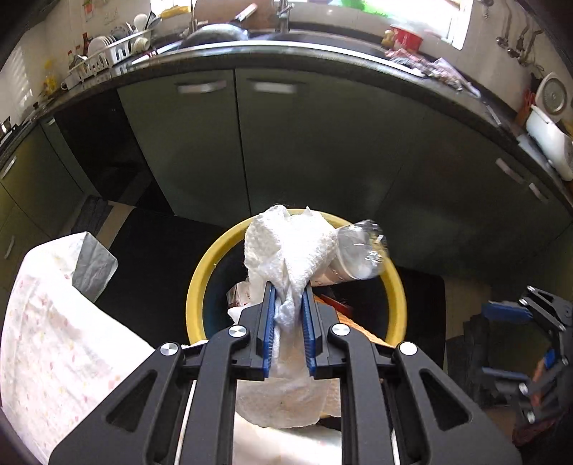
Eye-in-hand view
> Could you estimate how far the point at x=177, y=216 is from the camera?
1005 mm
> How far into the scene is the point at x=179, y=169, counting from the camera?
670 mm
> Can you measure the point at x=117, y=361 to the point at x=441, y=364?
1140 mm
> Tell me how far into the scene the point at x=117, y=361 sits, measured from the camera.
127 mm
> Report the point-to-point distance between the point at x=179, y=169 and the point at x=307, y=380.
744 mm
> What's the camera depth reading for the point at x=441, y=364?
689 mm
